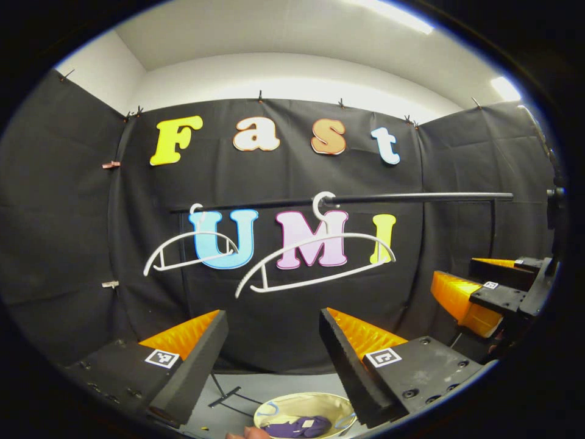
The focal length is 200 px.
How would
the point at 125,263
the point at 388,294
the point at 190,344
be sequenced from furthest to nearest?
the point at 388,294 → the point at 125,263 → the point at 190,344

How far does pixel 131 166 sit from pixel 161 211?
0.381 m

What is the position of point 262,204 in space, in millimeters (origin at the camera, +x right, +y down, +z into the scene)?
(-66, -39, 435)

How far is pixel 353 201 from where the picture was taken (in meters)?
0.360

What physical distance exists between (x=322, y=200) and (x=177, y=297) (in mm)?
885

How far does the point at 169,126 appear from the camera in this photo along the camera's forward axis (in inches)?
32.66

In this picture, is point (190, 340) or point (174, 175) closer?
point (190, 340)

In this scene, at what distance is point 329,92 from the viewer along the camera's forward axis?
3.695ft

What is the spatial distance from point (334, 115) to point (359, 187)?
52.8 cm

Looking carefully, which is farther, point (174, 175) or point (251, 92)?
point (251, 92)

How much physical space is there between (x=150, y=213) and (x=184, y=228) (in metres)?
0.224

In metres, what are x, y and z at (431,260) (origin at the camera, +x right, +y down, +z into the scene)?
(0.926, 0.296, 1.016)

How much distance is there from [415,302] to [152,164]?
1.856 metres

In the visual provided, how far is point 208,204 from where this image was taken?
34.07 inches

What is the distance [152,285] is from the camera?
2.437 ft

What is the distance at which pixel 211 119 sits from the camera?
889 millimetres

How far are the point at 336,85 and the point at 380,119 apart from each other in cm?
49.2

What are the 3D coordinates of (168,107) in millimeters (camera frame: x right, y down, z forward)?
(-744, -807, 836)

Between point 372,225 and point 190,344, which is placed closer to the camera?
point 190,344

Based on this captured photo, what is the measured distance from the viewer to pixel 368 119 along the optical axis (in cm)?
104.9

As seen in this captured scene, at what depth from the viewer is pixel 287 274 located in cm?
87.1

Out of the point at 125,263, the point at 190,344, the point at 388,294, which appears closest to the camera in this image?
the point at 190,344

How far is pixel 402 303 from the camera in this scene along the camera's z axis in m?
1.038
